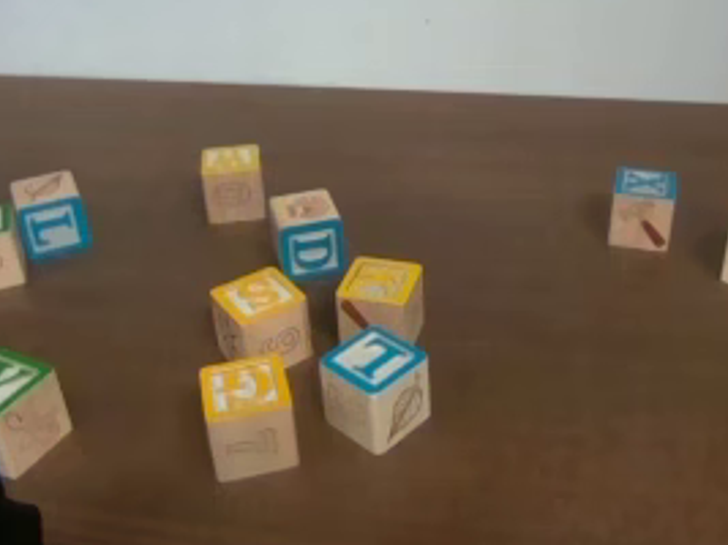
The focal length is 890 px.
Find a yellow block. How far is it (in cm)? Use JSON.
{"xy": [244, 385], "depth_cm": 32.1}
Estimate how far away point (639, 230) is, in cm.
45.7
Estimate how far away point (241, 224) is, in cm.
47.8
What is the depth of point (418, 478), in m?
0.324
